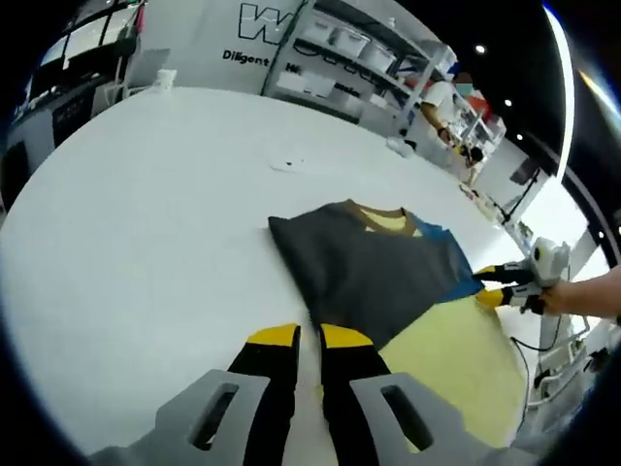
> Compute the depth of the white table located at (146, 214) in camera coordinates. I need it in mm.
145 millimetres
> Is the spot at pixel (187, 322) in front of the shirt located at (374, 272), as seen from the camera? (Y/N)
Y
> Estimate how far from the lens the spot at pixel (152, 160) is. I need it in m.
0.196 metres
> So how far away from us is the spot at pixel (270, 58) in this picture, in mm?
1634 millimetres
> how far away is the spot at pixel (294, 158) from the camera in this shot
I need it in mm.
332 millimetres
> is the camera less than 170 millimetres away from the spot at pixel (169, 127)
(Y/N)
N
